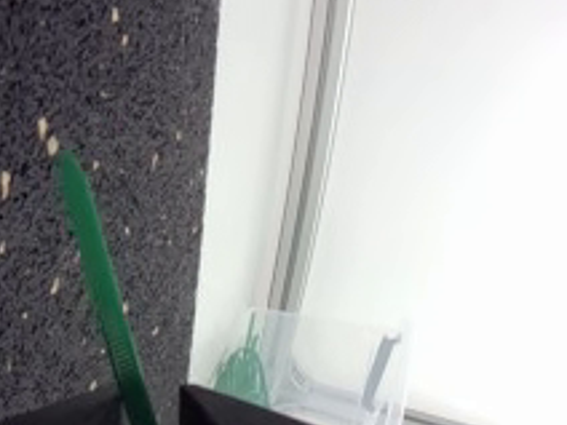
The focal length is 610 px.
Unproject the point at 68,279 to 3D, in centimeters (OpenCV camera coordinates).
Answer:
(-7.1, 2.2, 19.3)

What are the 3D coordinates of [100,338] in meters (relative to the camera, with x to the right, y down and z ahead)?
(-0.072, 0.050, 0.231)

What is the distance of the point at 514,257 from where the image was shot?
724 mm

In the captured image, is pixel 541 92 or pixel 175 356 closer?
pixel 175 356

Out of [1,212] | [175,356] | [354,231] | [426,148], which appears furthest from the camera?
[354,231]

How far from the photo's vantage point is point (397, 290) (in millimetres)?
786

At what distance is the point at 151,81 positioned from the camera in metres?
0.221

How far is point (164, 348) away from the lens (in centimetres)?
32.3

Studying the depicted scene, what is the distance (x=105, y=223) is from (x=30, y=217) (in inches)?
2.07

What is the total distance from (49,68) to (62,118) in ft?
0.059

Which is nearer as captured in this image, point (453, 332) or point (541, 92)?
point (541, 92)

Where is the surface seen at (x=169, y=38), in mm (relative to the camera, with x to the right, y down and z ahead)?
(-43, -69, 230)

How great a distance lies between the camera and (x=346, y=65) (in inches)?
26.04

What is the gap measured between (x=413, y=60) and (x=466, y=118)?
9.0cm

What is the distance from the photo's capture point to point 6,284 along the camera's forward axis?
6.12 inches

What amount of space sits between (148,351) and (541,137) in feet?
1.749

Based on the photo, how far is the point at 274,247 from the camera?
718 millimetres

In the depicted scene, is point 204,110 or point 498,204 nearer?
point 204,110

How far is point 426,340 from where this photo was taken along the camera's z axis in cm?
80.9

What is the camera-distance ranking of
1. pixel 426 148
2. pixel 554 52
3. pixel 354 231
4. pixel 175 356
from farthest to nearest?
pixel 354 231, pixel 426 148, pixel 554 52, pixel 175 356

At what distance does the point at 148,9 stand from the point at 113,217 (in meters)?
0.078

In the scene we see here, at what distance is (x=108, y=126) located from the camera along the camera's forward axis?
195 millimetres

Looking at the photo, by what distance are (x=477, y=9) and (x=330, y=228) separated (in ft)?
1.066
